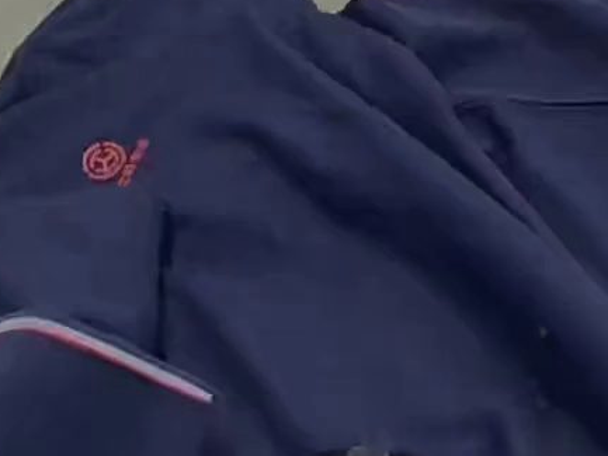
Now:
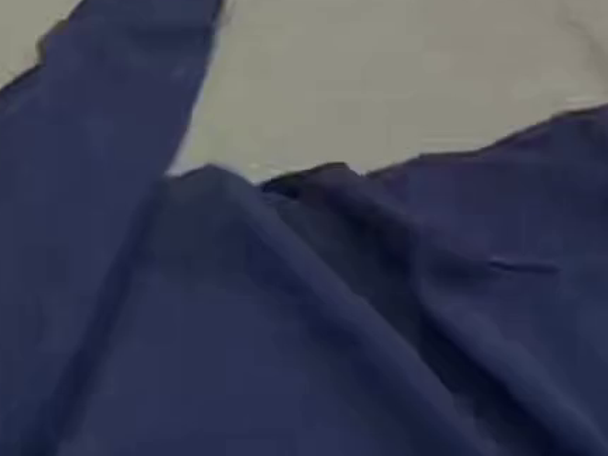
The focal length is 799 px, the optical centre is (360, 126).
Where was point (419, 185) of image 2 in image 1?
[554, 14]
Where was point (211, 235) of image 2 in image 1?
[338, 62]
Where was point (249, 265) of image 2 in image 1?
[378, 91]
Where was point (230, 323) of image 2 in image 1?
[359, 144]
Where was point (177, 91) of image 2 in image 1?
out of view
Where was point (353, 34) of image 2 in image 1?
out of view
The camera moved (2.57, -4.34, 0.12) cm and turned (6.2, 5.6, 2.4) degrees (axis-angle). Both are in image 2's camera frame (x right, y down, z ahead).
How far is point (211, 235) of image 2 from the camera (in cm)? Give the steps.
In image 1: (338, 62)
Lens distortion: small
Corrected for the turn = (338, 62) rotated by (-6.2, -5.6, -2.4) degrees = (259, 151)
Parallax in y = 151 − 235 = -84 px
Pixels from centre = 151 − 126 = 25 px
Depth = (focal length × move down − pixels from centre × move ahead) ÷ parallax = (799 × (-4.34) − 25 × 0.12) ÷ (-84) = (-3467.66 − 3) ÷ (-84) = -3470.66 ÷ (-84) = 41.3 cm
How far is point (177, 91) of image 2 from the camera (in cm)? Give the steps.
In image 1: out of view, so can't triangulate
Estimated depth ≈ 52.2 cm
